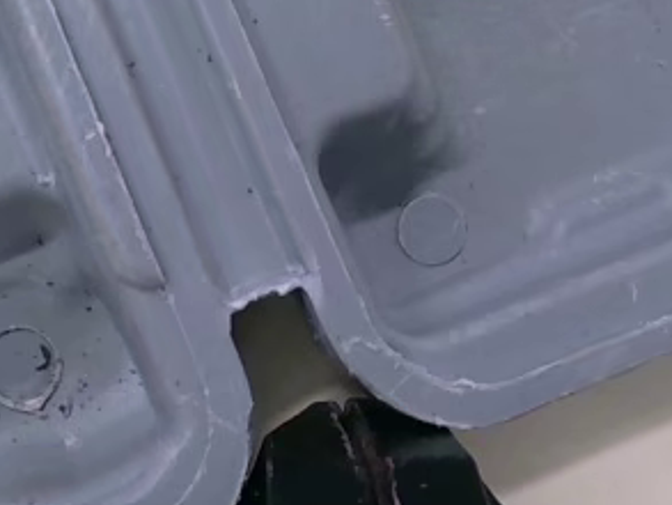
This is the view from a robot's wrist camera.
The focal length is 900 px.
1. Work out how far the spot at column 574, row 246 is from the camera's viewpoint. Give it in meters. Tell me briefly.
0.106 m from the camera.
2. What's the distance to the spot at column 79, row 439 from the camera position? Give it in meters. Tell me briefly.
Roughly 0.086 m.
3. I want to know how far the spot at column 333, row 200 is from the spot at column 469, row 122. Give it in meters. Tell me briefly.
0.020 m
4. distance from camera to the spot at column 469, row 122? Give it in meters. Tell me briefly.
That's 0.107 m.
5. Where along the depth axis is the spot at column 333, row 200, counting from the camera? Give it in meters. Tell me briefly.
0.097 m or so.
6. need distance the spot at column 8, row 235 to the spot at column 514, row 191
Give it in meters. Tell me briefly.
Approximately 0.056 m.
